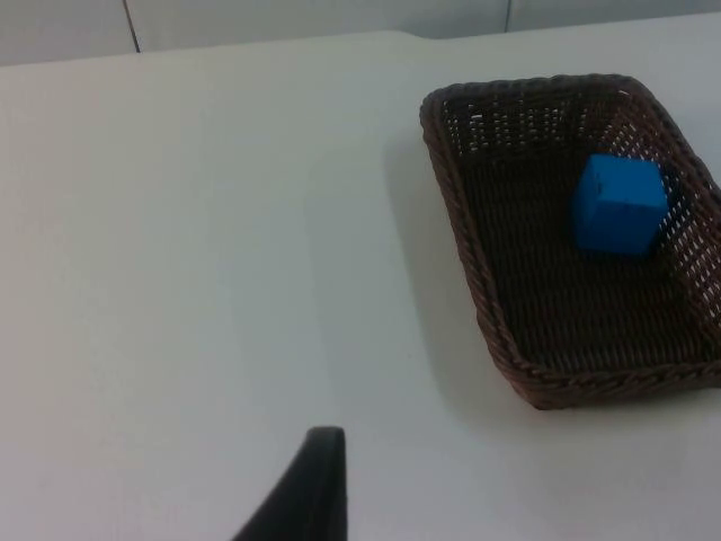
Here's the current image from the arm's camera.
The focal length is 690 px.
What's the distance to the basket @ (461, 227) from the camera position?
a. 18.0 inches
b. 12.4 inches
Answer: a
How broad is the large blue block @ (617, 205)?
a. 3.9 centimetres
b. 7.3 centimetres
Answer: b
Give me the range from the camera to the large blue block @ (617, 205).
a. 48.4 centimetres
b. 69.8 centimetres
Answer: a
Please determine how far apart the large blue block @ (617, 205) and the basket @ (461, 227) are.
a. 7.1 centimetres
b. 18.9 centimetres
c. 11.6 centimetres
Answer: c
